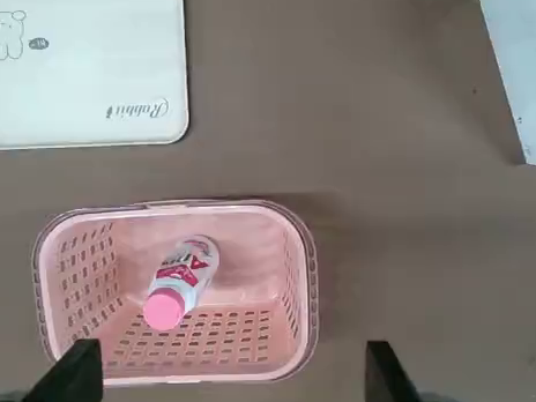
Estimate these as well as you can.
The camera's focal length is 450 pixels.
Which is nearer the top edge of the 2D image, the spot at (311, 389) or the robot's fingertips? The robot's fingertips are closer to the top edge than the spot at (311, 389).
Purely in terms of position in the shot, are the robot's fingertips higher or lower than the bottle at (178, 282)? In the shot, the robot's fingertips appear lower than the bottle at (178, 282).
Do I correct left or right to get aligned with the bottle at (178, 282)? The answer is left.
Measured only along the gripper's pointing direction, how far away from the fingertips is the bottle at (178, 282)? It's 30.1 centimetres.
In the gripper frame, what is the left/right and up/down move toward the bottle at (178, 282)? Go 8.2 centimetres to the left and 7.2 centimetres down.
